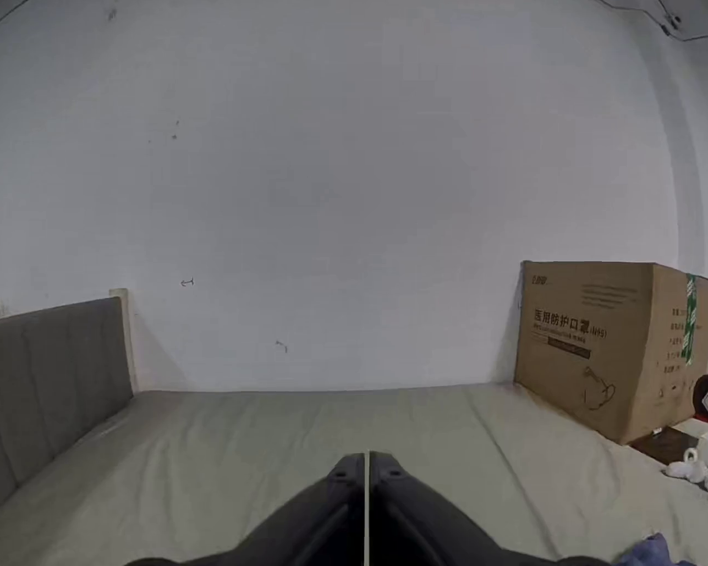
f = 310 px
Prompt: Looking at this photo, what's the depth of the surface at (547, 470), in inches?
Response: 20.1 inches

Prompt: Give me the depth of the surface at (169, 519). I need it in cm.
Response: 36.9 centimeters

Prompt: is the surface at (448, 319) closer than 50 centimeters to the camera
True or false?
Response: false

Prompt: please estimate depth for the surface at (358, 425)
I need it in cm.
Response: 78.5 centimeters

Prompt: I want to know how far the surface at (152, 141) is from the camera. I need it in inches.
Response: 37.8 inches

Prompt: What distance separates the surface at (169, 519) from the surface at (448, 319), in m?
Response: 1.037 meters

